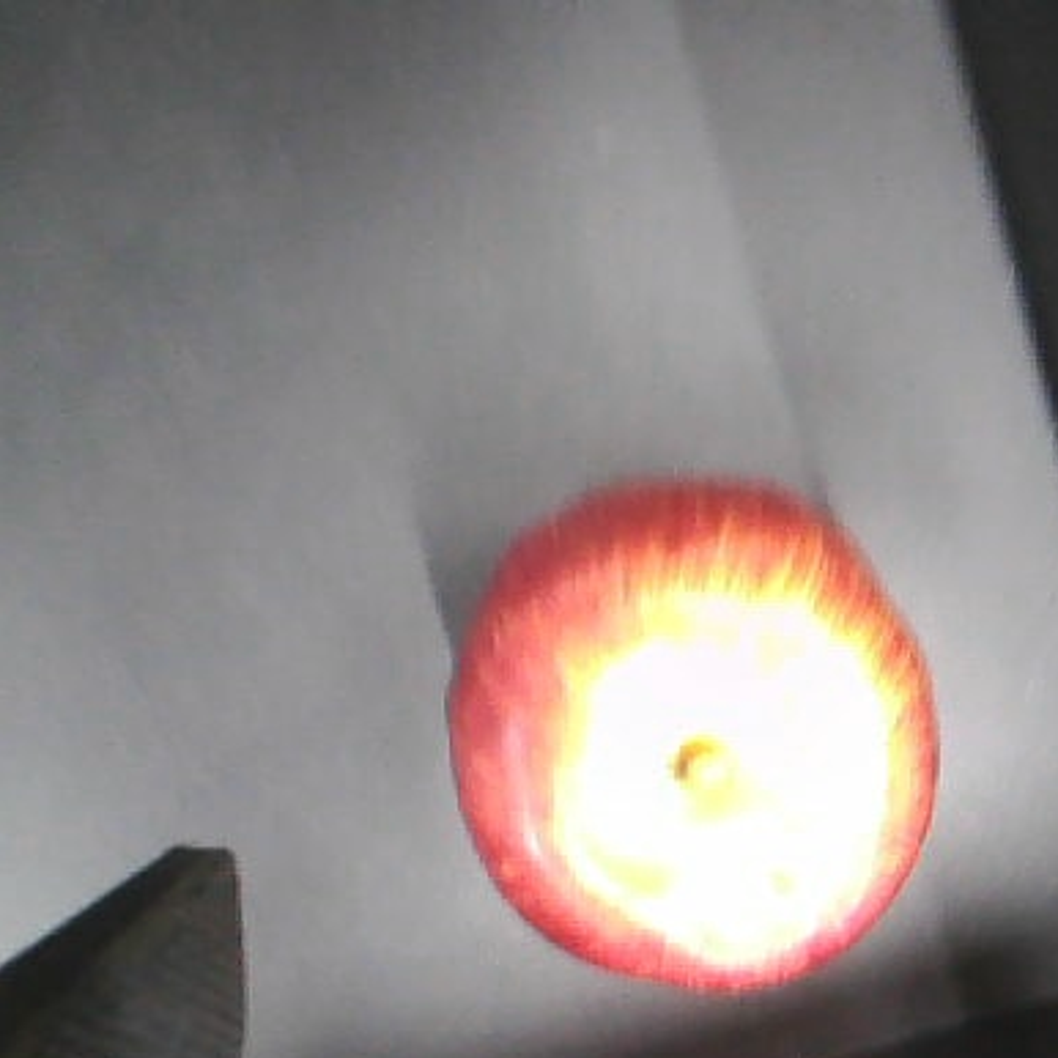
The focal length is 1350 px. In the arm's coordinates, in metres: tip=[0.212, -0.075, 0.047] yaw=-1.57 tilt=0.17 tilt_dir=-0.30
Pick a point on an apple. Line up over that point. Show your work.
Apple: pixel (692, 697)
Where the gripper would land: (667, 725)
Error right in the image ≈ 0.003 m
Error up in the image ≈ 0.004 m
Image right, in the arm's axes = (cos(yaw), sin(yaw)) = (cos(-1.57), sin(-1.57)) = (0.001, -1.000)
Image up, in the arm's axes = (-sin(yaw), cos(yaw)) = (1.000, 0.001)
Move = error right × image right + error up × image up = 0.003 × (0.001, -1.000) + 0.004 × (1.000, 0.001) = (0.004, -0.003) m
New position = tip + move = (0.212, -0.075) + (0.004, -0.003) = (0.216, -0.078) m
Distance to move = √(0.004² + (-0.003)²) = 0.005 m
Lined up to begin with (within 0.02 m)? 0.005 < 0.02, so yes
